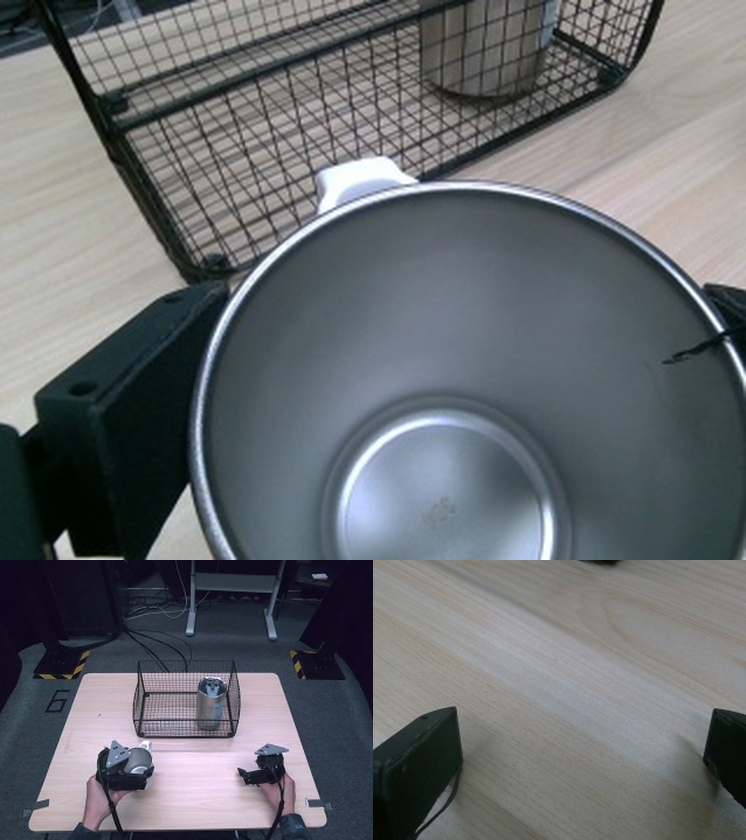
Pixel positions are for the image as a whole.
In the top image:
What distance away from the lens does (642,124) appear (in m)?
0.319

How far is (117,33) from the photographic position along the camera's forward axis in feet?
1.384

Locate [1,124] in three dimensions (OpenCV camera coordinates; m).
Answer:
(-0.253, -0.106, 0.369)

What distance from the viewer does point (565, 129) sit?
321 mm

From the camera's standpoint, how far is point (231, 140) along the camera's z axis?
1.097 ft

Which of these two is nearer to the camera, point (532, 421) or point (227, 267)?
point (532, 421)

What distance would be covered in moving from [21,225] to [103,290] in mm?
80

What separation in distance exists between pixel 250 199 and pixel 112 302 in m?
0.090

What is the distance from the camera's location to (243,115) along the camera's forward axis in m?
0.352

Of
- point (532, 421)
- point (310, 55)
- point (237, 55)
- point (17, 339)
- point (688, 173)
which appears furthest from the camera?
point (237, 55)

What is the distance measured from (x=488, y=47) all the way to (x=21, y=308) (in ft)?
0.940

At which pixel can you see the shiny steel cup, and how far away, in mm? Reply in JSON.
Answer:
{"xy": [474, 395], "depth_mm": 113}

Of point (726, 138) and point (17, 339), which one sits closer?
point (17, 339)

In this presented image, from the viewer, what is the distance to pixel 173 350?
0.076 meters

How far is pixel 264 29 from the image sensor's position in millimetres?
429

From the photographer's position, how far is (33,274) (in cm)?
28.2

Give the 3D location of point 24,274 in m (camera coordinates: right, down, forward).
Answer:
(-0.182, -0.003, 0.282)

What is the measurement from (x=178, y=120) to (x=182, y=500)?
25.1 centimetres
